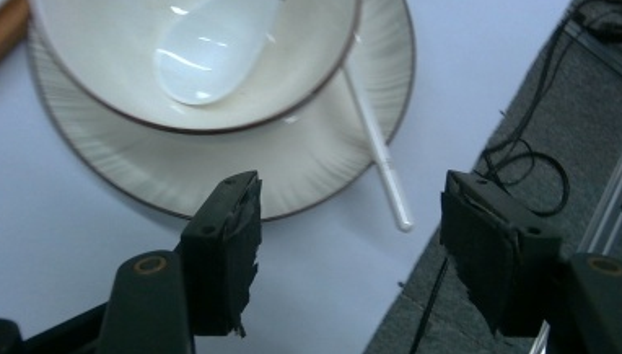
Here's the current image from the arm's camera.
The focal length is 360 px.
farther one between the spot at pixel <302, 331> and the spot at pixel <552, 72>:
the spot at pixel <552, 72>
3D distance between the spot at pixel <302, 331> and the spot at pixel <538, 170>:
38.5 inches
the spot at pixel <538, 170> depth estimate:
36.8 inches
